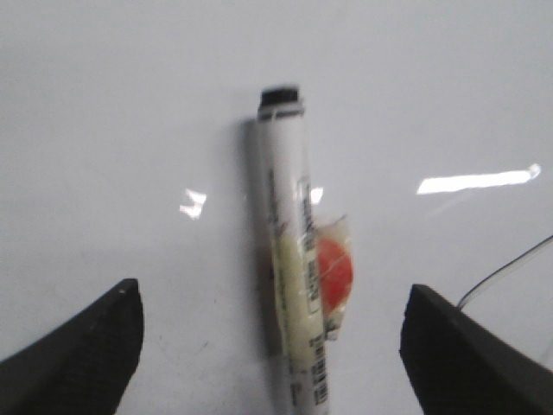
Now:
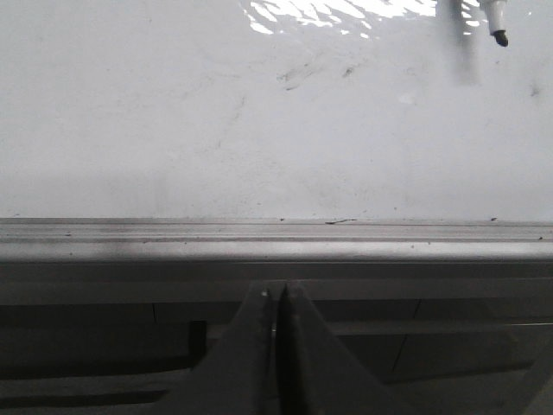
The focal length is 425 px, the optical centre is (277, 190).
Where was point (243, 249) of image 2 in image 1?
out of view
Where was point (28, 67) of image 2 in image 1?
out of view
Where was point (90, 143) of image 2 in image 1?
out of view
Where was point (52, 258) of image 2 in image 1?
out of view
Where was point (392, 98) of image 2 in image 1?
out of view
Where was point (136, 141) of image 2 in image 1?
out of view
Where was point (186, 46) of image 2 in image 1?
out of view
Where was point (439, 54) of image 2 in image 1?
out of view
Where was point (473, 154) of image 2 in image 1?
out of view
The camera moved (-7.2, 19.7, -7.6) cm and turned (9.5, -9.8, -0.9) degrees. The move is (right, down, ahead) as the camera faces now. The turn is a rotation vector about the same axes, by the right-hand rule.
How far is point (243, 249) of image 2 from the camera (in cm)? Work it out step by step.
Same point in image 1: out of view, so can't triangulate
Depth ≈ 19.9 cm
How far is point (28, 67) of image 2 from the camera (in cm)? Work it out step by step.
Same point in image 1: out of view, so can't triangulate
Depth ≈ 19.3 cm
